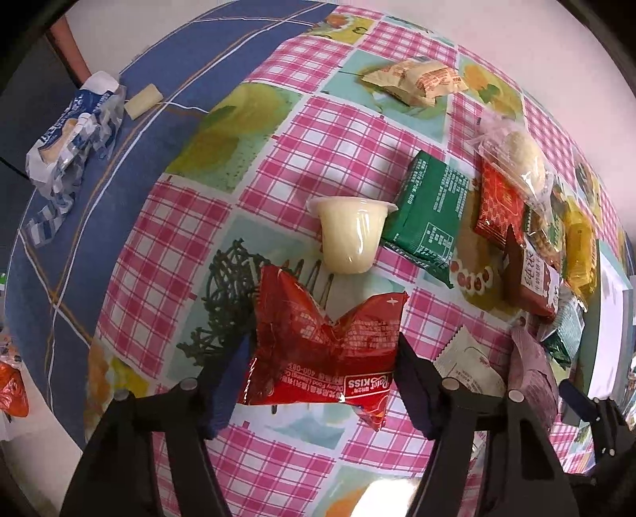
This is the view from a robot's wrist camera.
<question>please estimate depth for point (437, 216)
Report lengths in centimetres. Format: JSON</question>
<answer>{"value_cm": 12.3}</answer>
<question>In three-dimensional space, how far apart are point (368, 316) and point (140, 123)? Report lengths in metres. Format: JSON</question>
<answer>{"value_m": 0.238}</answer>
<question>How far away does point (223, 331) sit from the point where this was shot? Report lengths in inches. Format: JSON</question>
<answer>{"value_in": 4.9}</answer>
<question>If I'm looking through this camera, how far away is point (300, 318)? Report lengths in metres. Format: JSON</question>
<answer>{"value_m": 0.102}</answer>
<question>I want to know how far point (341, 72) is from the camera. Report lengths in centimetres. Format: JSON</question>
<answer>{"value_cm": 16.7}</answer>
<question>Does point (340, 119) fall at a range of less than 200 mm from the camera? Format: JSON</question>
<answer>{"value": true}</answer>
